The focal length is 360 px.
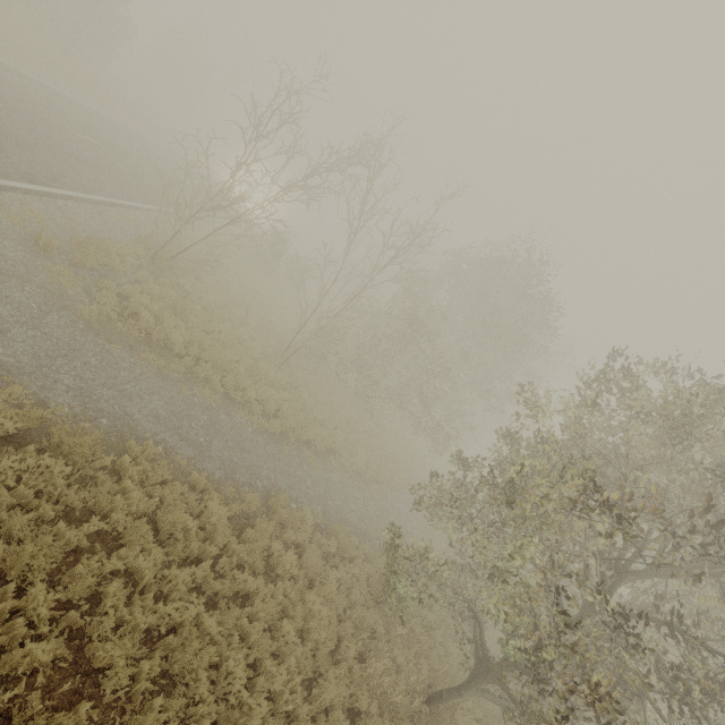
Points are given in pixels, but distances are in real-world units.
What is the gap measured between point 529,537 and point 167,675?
6.41 metres

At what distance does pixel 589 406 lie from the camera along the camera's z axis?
27.7 ft

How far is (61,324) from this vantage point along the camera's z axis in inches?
349

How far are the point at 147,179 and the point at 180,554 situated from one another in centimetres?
1966

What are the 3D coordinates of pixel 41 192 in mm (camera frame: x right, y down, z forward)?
(-9932, -5273, 11211)

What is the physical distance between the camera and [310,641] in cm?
837

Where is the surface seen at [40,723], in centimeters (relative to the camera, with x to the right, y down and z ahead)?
(-368, 413, 414)

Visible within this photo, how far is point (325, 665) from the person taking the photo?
305 inches

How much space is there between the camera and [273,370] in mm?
15453

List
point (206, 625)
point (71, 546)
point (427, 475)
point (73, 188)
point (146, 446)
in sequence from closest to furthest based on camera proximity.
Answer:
point (71, 546) < point (206, 625) < point (146, 446) < point (73, 188) < point (427, 475)

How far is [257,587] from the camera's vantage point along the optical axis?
801 centimetres

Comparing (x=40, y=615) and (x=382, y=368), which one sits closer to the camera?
(x=40, y=615)

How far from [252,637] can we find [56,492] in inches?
178

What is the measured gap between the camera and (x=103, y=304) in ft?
34.6

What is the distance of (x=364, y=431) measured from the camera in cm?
2142

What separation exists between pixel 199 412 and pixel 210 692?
260 inches

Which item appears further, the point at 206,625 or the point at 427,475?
the point at 427,475

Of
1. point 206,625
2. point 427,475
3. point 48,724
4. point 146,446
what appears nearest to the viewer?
point 48,724

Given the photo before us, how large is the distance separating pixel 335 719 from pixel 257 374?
1062 centimetres

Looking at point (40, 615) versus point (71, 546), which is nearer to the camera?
point (40, 615)

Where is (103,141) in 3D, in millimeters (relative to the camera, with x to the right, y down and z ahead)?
(-12652, -10825, 17719)

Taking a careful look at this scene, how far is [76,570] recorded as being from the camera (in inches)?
221
